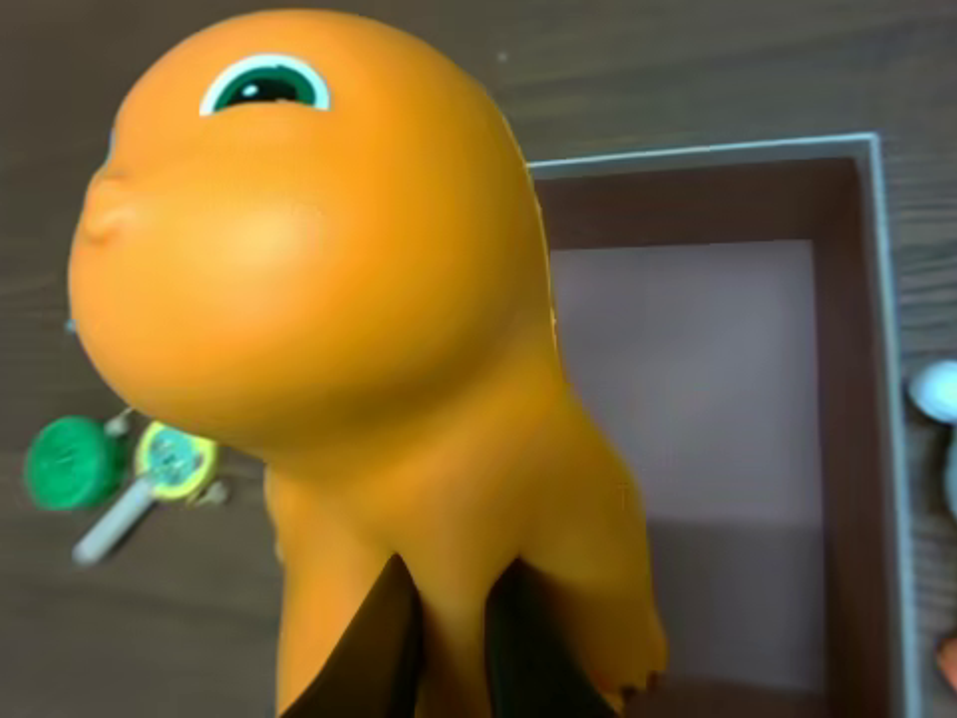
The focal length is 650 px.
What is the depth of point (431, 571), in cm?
7.9
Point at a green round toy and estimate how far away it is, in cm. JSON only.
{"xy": [76, 457], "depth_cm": 36.9}
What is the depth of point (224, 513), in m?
0.355
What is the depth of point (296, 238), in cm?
6.5
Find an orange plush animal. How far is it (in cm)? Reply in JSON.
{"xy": [310, 296], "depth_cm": 6.5}
